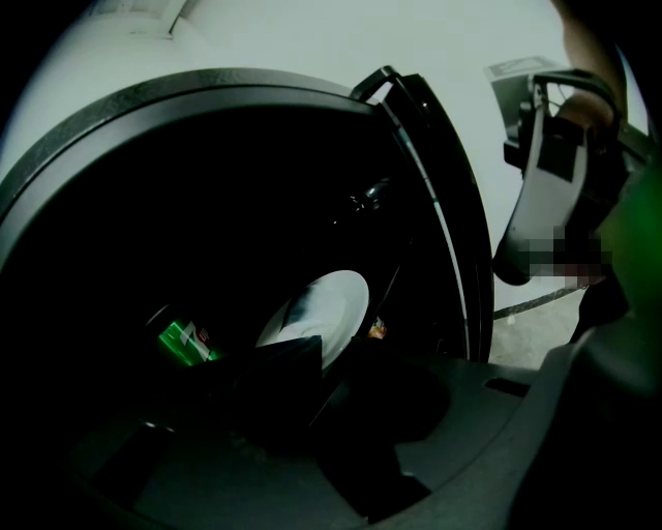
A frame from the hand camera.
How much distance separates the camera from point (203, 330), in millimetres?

125 millimetres.

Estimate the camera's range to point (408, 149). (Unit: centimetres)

14.4 centimetres.

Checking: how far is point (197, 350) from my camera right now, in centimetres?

10.8 centimetres.

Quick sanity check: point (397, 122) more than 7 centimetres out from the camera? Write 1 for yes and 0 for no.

1

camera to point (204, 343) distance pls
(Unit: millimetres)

118 millimetres.

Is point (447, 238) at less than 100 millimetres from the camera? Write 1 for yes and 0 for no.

0

